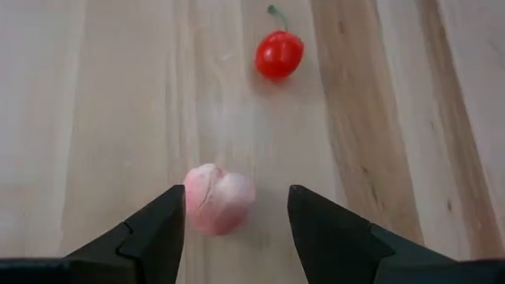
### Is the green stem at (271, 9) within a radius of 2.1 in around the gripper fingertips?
no

